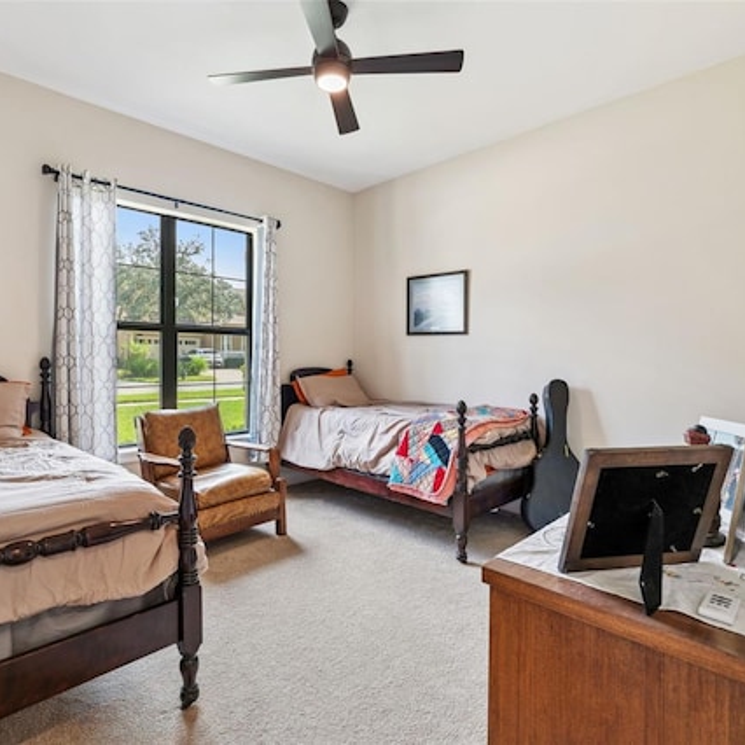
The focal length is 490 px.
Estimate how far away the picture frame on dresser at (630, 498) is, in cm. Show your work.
Edge pixels: (570, 506), (720, 506)
Actual size ~ 32.2 cm
Size in the image = 720 - 570 = 150 px
Depth = focal length * actual size / size in the image = 490 * 32.2 / 150 = 105.2 cm
